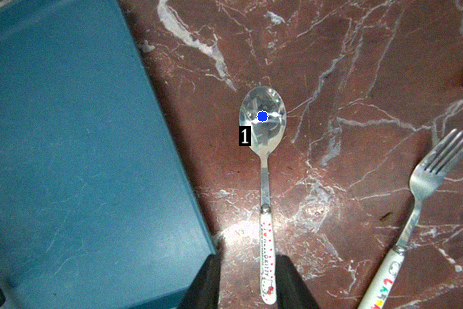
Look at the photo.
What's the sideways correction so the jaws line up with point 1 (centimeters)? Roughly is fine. 1 centimeter to the right.
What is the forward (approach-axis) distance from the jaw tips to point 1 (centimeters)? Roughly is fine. 7 centimeters.
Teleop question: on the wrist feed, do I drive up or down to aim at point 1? Up.
